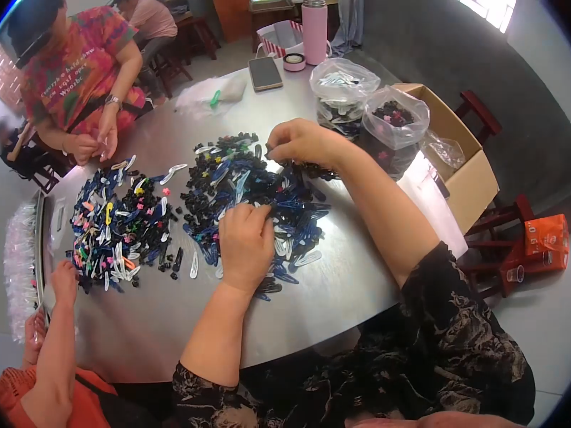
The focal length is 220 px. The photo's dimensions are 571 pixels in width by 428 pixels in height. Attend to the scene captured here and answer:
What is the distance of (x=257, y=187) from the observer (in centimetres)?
38.8

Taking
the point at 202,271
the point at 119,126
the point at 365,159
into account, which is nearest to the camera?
the point at 365,159

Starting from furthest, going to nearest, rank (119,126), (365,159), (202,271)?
1. (119,126)
2. (202,271)
3. (365,159)

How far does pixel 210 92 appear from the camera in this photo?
48.2cm

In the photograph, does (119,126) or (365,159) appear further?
(119,126)

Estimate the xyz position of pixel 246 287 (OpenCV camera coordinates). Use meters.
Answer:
(-0.054, 0.103, 0.291)

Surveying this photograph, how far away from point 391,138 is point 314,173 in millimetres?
159

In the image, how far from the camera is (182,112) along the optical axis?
489 millimetres

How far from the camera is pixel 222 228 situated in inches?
12.84

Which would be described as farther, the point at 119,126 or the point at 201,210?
the point at 119,126

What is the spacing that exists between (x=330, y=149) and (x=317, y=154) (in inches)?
0.77

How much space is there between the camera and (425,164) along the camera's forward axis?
40.2cm

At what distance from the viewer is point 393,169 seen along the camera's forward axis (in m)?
0.33

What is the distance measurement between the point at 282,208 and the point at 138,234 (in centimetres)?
29.8

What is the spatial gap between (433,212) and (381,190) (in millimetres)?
179

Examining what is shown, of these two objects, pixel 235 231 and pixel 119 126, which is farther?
pixel 119 126

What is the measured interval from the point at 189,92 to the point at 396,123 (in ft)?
1.70

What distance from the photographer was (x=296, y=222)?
36.4 cm

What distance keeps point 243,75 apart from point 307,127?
1.262 feet

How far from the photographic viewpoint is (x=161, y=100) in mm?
1639

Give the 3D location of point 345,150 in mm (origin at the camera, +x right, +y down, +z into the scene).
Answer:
(82, -86, 282)

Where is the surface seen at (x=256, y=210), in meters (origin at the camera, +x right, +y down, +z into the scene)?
(-0.043, -0.005, 0.329)

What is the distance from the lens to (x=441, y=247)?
10.42 inches
